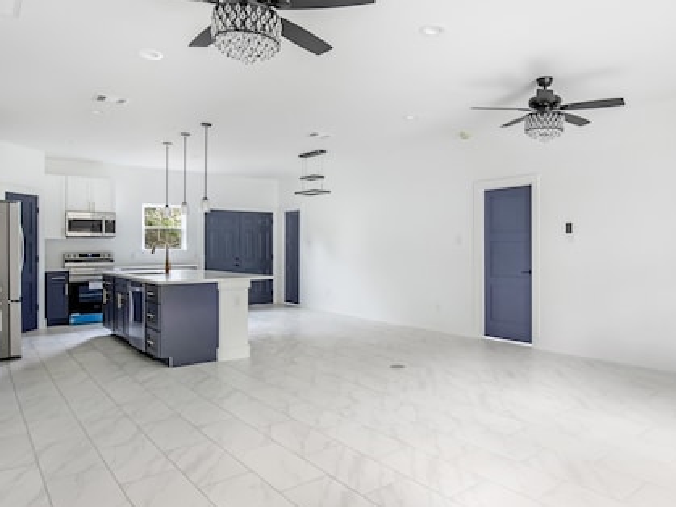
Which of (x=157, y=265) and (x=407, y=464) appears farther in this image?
(x=157, y=265)

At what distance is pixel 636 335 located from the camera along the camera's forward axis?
16.3 ft

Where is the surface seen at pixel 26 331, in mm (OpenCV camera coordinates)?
(-4452, 1116, 7733)

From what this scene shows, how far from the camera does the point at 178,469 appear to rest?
2994mm

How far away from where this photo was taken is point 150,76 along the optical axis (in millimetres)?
4499

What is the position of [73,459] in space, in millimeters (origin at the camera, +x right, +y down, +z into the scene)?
(-1562, 1225, 3200)

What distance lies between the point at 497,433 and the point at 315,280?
6.67 m

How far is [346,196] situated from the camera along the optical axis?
893 centimetres

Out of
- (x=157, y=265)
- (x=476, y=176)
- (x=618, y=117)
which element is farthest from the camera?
(x=157, y=265)

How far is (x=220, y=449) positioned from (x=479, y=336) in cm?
428

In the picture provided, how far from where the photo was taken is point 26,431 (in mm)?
3709

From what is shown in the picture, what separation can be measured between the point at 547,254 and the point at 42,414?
518cm

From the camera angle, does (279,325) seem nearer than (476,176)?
No

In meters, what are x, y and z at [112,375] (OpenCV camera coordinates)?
(-2.18, 1.18, 5.16)

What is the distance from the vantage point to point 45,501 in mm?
2694

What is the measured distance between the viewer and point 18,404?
4333 millimetres

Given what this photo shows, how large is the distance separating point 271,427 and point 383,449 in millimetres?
871

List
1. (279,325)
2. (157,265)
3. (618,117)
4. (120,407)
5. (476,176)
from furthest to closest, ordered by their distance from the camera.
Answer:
(157,265), (279,325), (476,176), (618,117), (120,407)

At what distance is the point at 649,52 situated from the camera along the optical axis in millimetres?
3535

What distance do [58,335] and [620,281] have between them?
7348 mm

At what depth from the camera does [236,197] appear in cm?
1050

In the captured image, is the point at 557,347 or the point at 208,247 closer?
the point at 557,347

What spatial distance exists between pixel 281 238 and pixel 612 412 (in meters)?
8.11
